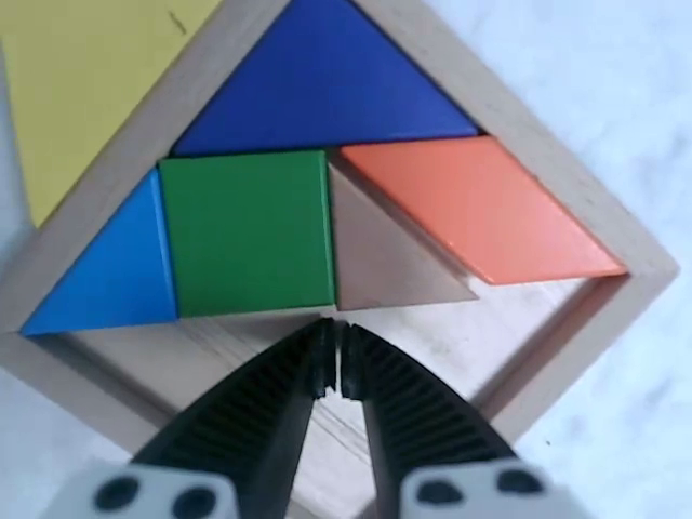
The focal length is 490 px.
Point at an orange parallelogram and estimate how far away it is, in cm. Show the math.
Position in the image: (476, 211)
Edges: (447, 251), (522, 166)
Apparent size = √((522 - 447)² + (251 - 166)²) = 113 px
Physical size ≈ 2.6 cm
Depth = focal length × physical size / apparent size = 490 × 2.6 / 113 = 11.3 cm
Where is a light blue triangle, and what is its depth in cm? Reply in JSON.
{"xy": [109, 283], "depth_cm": 10.9}
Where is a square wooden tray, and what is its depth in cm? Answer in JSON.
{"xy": [593, 210], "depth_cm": 11.8}
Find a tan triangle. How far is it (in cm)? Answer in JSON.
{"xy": [384, 263], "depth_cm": 11.3}
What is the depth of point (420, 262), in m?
0.11
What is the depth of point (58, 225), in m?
0.11
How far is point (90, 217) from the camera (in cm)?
10.6
